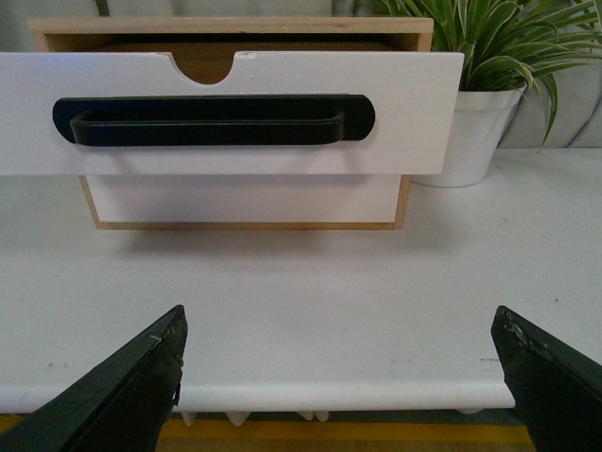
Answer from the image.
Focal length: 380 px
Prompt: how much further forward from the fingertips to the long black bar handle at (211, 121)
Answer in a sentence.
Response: Measured along the approach axis, the fingertips are short of the long black bar handle at (211, 121) by 15.5 centimetres.

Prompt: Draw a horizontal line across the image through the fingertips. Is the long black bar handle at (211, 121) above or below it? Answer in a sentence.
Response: The long black bar handle at (211, 121) appears above the fingertips in the image.

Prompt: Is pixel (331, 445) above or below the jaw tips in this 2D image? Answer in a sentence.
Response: In the 2D image, pixel (331, 445) is below the jaw tips.

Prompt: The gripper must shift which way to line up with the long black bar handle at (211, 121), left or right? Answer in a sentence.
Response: Relative to the gripper, the long black bar handle at (211, 121) is on the left.

